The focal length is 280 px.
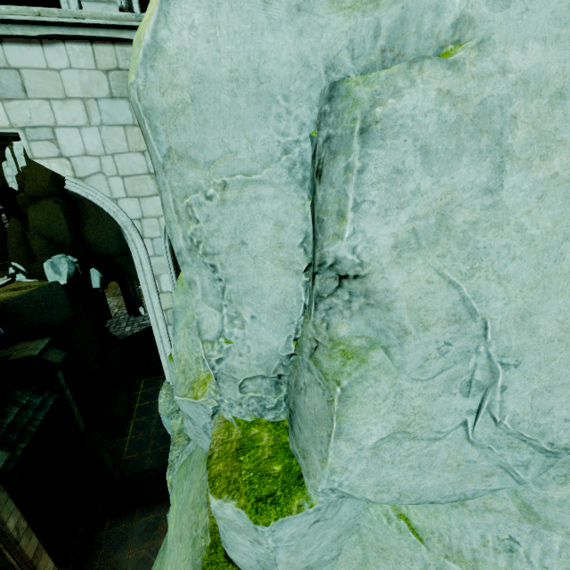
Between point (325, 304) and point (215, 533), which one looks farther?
point (215, 533)

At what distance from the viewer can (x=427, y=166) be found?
1.17m

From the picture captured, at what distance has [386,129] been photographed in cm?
114

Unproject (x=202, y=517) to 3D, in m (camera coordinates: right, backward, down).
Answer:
(-0.71, -2.46, 2.00)

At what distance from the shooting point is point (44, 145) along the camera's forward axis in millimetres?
4957

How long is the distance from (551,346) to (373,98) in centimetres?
137

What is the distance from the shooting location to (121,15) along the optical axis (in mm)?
4535

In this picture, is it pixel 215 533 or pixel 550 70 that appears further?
pixel 215 533

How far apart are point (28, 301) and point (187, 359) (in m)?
16.1

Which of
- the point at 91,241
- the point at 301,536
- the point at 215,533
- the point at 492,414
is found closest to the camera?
the point at 492,414

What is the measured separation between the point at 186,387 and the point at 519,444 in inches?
82.5

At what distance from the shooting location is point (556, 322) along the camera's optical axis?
4.27 ft

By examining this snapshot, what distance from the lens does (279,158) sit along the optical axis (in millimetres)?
1468

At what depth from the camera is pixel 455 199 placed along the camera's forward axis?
1.20 m

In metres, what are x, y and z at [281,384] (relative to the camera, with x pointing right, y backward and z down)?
(-0.02, -1.91, 0.67)

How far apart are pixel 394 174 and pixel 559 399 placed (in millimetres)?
1360

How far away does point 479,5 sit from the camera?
1.04m

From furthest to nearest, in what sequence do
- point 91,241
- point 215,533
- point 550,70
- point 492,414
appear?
point 91,241
point 215,533
point 492,414
point 550,70

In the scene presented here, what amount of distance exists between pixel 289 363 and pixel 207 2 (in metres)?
1.87

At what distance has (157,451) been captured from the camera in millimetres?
15500

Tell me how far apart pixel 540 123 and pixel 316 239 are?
0.99 metres

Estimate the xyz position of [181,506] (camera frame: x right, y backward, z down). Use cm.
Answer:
(-110, -302, 235)

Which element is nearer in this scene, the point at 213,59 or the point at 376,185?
the point at 376,185
